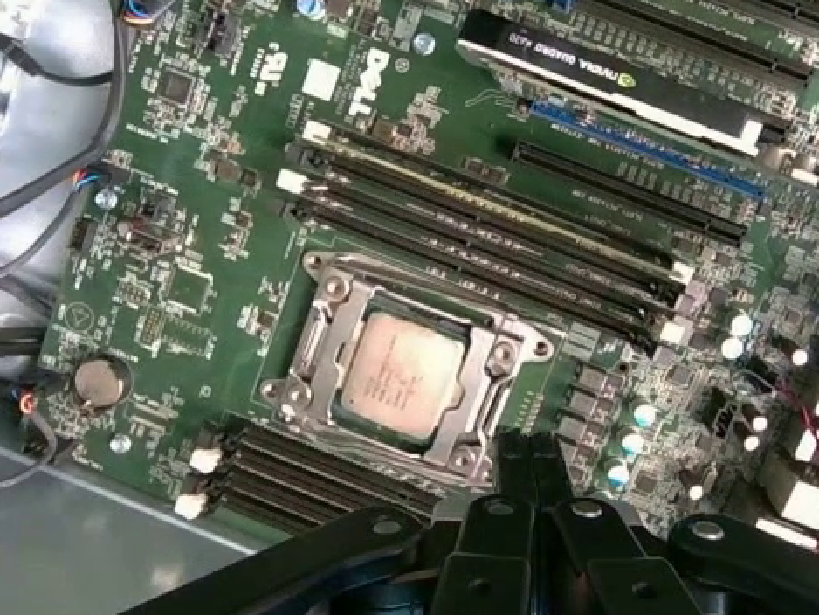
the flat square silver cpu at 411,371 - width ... 0.043 m.
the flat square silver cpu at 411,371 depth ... 0.271 m.
